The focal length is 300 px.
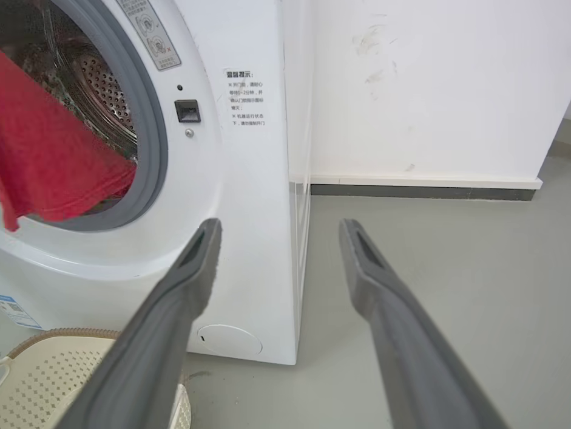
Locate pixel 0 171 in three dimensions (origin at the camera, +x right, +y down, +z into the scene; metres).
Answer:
(-0.289, -0.043, 0.281)

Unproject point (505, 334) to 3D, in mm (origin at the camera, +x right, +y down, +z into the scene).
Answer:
(435, 237, 592)

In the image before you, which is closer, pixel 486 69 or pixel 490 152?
pixel 486 69

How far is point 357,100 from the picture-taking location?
81.4cm

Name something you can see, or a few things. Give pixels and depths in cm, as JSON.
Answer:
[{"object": "cream basket", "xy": [40, 378], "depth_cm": 47.4}]

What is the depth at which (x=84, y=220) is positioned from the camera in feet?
1.325

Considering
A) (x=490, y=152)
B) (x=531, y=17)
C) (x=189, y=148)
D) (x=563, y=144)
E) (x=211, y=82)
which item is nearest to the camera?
(x=211, y=82)

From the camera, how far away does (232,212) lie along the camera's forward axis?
0.337 metres

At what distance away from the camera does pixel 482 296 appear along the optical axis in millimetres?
665

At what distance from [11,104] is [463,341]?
2.525 feet

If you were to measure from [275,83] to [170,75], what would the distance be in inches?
4.11

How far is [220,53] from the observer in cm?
23.7

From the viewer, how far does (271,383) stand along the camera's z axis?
54.3 cm

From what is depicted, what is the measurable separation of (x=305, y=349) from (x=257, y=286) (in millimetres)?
256

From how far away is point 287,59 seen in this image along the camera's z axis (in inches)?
10.03

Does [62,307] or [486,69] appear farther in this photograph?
[486,69]

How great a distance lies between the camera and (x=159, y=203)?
372 mm

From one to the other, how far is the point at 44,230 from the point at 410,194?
94.3cm
